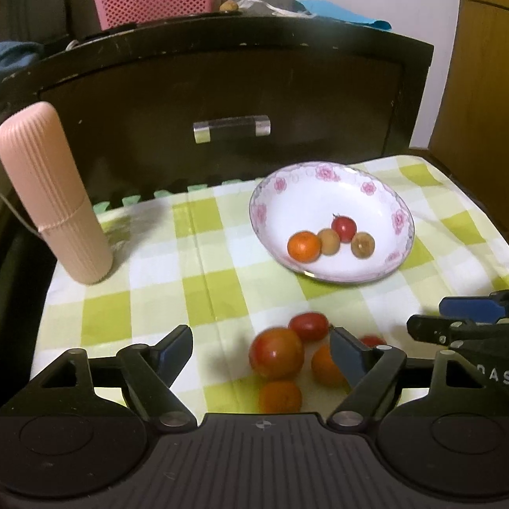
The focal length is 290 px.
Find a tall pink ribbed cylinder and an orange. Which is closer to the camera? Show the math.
Tall pink ribbed cylinder: at (32, 143), depth: about 14.7 cm
Orange: at (304, 244), depth: about 27.8 cm
Depths: 14.7 < 27.8
Answer: tall pink ribbed cylinder
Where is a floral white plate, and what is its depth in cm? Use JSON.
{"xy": [299, 197], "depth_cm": 34.9}
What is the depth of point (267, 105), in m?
0.313
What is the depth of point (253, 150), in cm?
35.6
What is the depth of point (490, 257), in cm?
30.2
